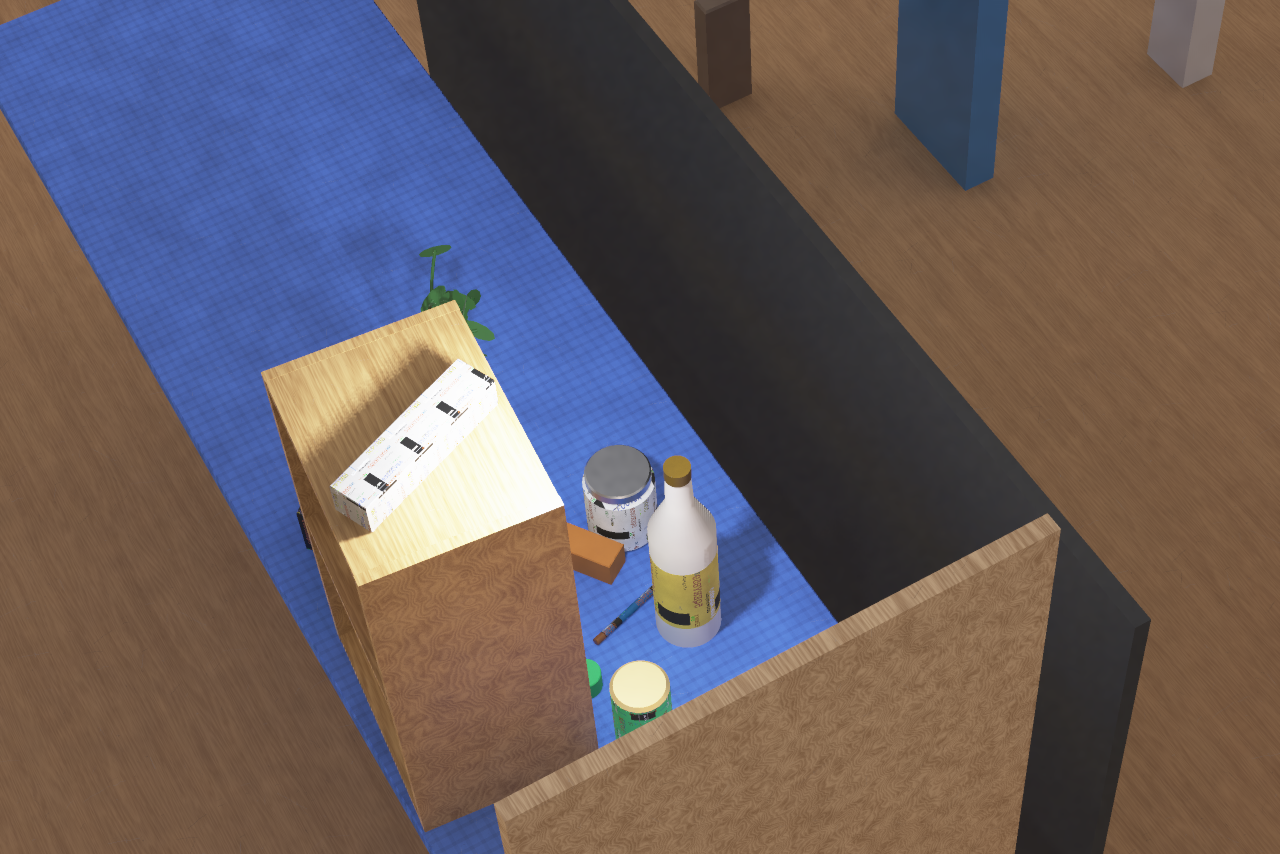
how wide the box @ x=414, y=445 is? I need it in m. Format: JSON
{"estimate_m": 0.06}
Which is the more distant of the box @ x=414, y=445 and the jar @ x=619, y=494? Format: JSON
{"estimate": "jar"}
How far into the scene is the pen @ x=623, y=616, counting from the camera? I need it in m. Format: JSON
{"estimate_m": 2.81}
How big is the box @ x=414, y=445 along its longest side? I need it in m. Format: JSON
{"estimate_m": 0.20}
